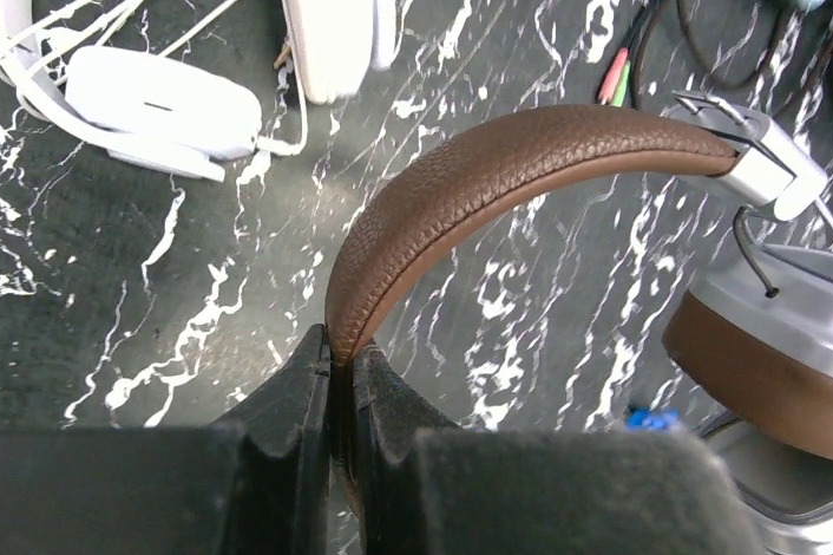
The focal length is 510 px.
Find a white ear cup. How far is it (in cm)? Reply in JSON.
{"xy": [328, 14], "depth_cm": 23.2}
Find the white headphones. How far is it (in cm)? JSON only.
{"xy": [172, 131], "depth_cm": 22.3}
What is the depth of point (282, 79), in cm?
30.1
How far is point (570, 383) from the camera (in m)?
0.40
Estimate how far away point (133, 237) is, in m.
0.30
